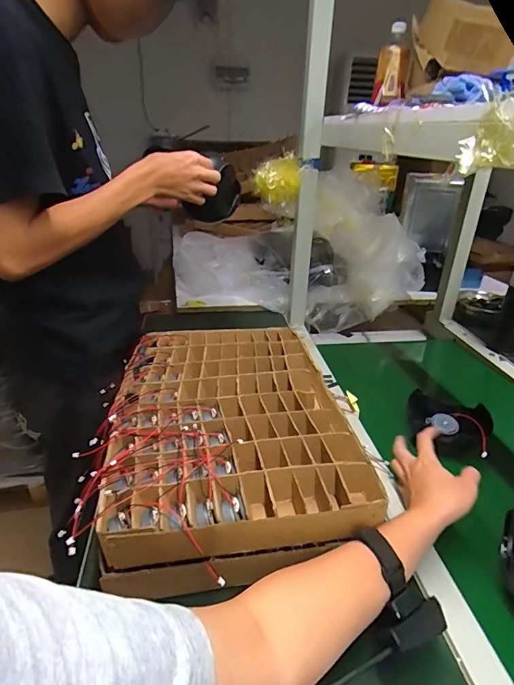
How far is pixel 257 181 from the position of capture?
947 mm

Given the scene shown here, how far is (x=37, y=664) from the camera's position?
0.582ft

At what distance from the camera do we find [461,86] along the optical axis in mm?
601

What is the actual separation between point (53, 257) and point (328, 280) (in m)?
0.840

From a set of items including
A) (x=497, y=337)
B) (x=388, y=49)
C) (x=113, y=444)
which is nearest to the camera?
(x=113, y=444)

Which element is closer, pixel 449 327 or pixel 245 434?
pixel 245 434

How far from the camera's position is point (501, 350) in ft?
3.376

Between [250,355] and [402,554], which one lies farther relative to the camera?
[250,355]

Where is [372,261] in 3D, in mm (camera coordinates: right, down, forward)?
(359, -253, 1253)

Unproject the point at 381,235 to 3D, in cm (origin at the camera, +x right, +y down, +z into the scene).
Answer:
(38.6, -33.1, 124.3)

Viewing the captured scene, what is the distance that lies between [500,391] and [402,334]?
0.307 meters

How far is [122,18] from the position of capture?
2.027 feet

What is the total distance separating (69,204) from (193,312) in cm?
60.4

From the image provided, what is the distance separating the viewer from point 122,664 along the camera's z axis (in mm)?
212

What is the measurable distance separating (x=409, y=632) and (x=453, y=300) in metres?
0.959

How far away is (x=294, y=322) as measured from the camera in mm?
1115

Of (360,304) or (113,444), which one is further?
(360,304)

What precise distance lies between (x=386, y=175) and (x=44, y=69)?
1813 mm

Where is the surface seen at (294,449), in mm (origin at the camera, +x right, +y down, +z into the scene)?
(49, 140, 524)

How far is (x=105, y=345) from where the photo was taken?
685mm

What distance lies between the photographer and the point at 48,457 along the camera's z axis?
135.6cm

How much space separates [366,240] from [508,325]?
1.593 ft

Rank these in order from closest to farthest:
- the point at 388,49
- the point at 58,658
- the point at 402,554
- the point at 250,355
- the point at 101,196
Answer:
the point at 58,658 → the point at 402,554 → the point at 101,196 → the point at 250,355 → the point at 388,49
